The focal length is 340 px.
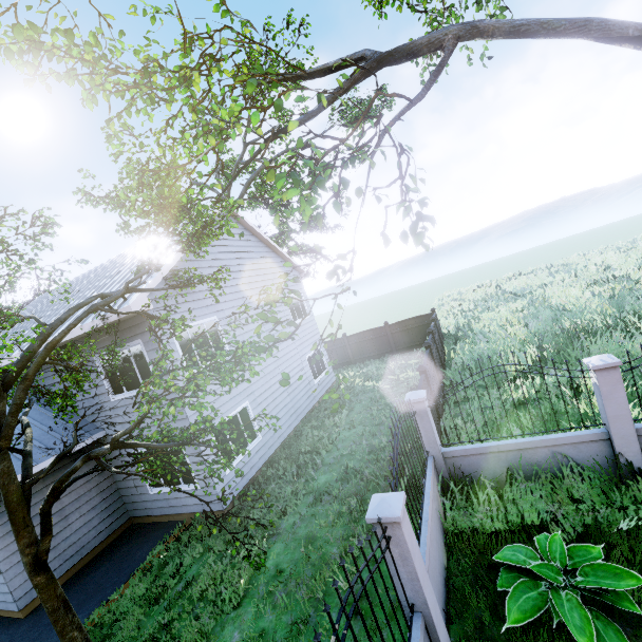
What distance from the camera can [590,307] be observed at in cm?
1418

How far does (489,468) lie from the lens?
683cm

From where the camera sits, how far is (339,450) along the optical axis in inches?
423

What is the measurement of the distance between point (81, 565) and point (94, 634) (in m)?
3.24

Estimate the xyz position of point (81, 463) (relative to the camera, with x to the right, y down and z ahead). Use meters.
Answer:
(-3.22, 1.92, 4.59)

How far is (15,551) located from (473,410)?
40.6 ft

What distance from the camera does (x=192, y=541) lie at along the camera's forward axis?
28.2ft

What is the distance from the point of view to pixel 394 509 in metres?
3.91

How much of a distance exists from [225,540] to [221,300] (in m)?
6.98

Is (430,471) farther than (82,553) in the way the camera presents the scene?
No

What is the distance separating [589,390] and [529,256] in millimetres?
52244

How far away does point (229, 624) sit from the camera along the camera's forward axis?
5868 mm

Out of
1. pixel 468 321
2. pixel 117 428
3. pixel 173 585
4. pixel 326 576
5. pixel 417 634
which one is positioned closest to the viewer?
pixel 417 634

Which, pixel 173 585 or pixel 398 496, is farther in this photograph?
pixel 173 585

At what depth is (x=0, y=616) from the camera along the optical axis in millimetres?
8363

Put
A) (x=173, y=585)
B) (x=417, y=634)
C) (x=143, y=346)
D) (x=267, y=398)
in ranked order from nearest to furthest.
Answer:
(x=417, y=634), (x=173, y=585), (x=143, y=346), (x=267, y=398)

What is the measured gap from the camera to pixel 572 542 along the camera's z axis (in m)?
5.49

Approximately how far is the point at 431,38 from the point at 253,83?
3.01 m

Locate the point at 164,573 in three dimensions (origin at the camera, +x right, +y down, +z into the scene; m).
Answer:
(-3.67, 5.94, 7.92)

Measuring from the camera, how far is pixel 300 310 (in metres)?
16.9

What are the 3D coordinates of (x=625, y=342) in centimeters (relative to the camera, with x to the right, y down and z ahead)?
(959, 69, 1047)

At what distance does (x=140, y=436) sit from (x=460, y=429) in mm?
7665
